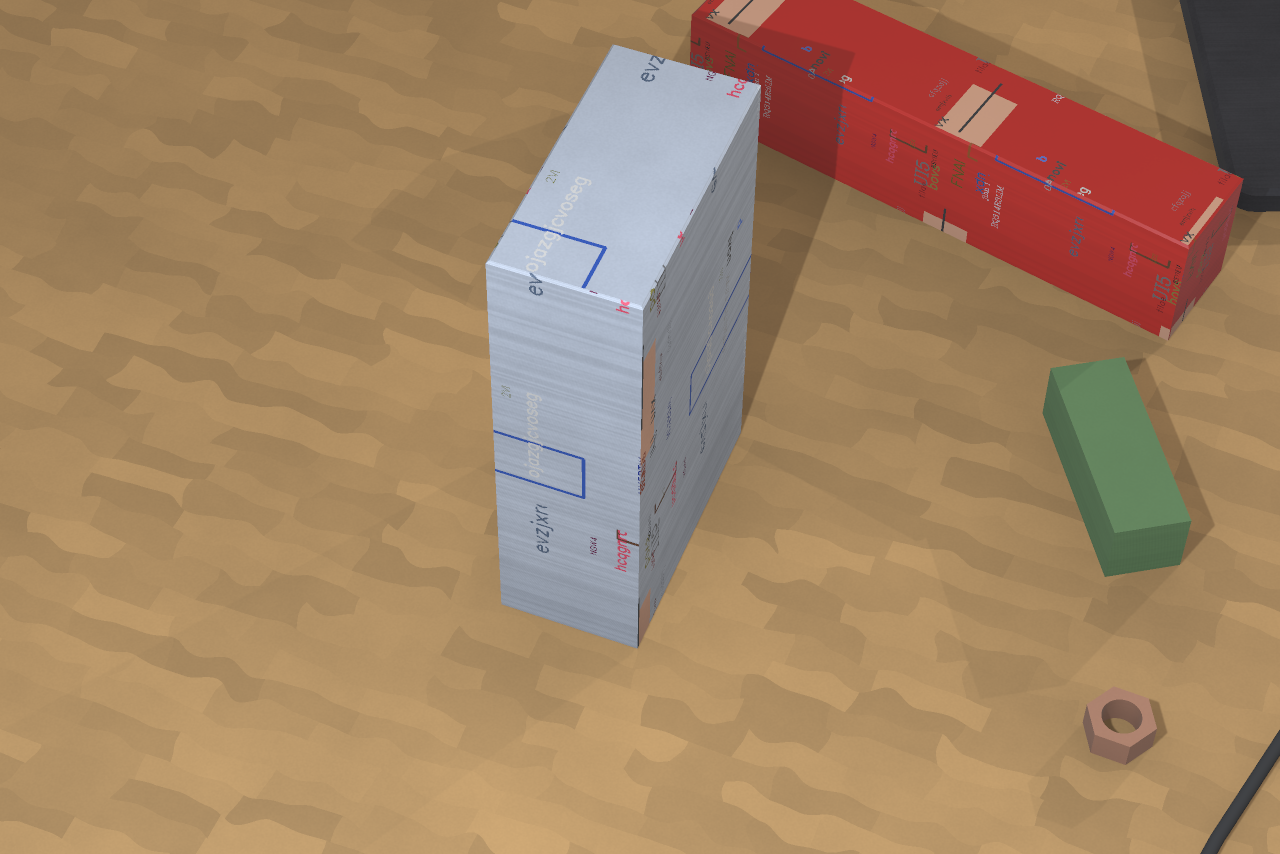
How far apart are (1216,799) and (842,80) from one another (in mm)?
285

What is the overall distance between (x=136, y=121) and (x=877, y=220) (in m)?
0.271

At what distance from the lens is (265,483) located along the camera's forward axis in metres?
0.935

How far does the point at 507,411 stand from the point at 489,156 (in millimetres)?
224

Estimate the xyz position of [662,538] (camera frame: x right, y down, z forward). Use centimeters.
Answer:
(0.7, 3.4, 88.1)

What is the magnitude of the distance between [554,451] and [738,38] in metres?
0.231

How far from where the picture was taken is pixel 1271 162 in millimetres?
1016

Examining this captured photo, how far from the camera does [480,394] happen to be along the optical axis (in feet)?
3.148

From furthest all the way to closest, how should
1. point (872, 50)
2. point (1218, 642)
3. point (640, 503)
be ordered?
point (872, 50), point (1218, 642), point (640, 503)

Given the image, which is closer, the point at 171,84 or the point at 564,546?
the point at 564,546

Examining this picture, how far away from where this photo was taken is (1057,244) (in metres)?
0.978

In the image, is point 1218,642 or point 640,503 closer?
point 640,503

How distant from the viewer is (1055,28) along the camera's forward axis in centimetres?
107.7

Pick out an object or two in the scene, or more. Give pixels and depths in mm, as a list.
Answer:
- box (621, 340): 784 mm

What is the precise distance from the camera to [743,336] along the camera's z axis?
90.7cm

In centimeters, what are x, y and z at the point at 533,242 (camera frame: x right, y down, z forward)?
(-2.9, -5.1, 78.5)

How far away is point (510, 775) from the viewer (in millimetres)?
864

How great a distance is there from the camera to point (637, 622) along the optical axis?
88.2 centimetres
